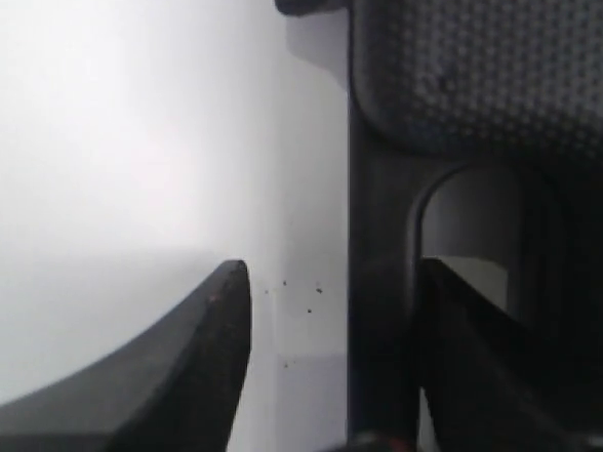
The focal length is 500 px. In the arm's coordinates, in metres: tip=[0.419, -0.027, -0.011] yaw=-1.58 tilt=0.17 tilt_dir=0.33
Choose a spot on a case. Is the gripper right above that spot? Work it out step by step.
Case: at (492, 63)
Going straight down, the gripper lands at: (335, 289)
Gap right in the image ~ 0.023 m
Gap up in the image ~ 0.058 m
Image right, in the arm's axes = (cos(yaw), sin(yaw)) = (cos(-1.58), sin(-1.58)) = (-0.009, -1.000)
Image up, in the arm's axes = (-sin(yaw), cos(yaw)) = (1.000, -0.009)
Move = gap right * image right + gap up * image up = 0.023 * (-0.009, -1.000) + 0.058 * (1.000, -0.009) = (0.058, -0.024) m
Goal = tip + move = (0.419, -0.027) + (0.058, -0.024) = (0.477, -0.051) m
Length of the move = sqrt(0.058**2 + (-0.024)**2) = 0.063 m
Lined up (within 0.02 m)? 0.063 >= 0.02, so no
